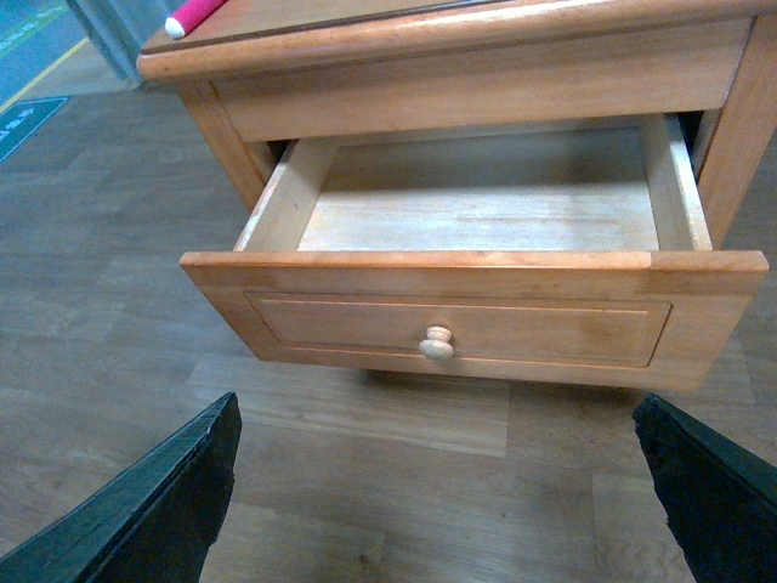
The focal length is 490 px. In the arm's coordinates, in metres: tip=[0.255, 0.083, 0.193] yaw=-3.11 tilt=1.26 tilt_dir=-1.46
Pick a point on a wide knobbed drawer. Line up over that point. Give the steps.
Wide knobbed drawer: pixel (474, 329)
Going straight down, the gripper lands: below the image
Error right in the image ≈ 0.007 m
Error up in the image ≈ 0.167 m
Image right, in the arm's axes = (cos(yaw), sin(yaw)) = (cos(-3.11), sin(-3.11)) = (-1.000, -0.032)
Image up, in the arm's axes = (-sin(yaw), cos(yaw)) = (0.032, -1.000)
Move = error right × image right + error up × image up = 0.007 × (-1.000, -0.032) + 0.167 × (0.032, -1.000) = (-0.002, -0.167) m
Target = tip + move = (0.255, 0.083) + (-0.002, -0.167) = (0.253, -0.084) m
Distance to move = √((-0.002)² + (-0.167)²) = 0.167 m
Already lined up (within 0.02 m)? 0.167 ≥ 0.02, so no
